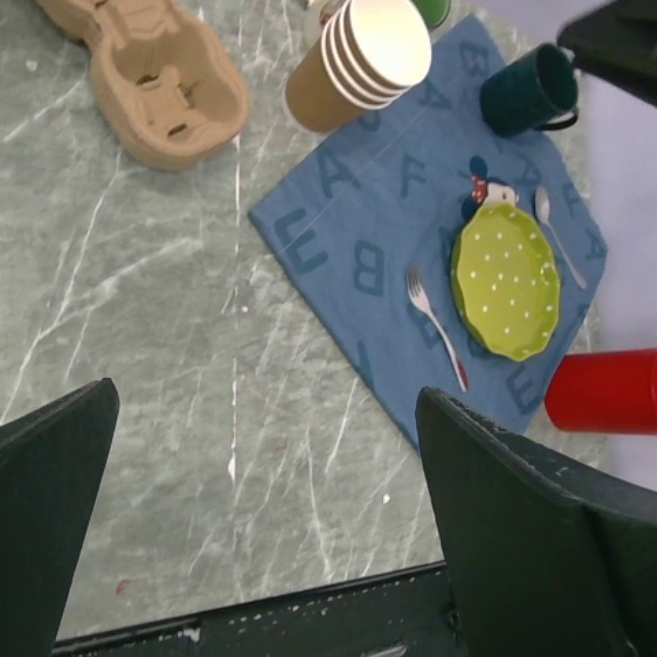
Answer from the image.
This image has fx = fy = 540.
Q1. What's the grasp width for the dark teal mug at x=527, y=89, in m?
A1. Just about 0.116 m.

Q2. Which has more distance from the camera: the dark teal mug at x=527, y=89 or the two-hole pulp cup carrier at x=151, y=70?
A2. The dark teal mug is the more distant one.

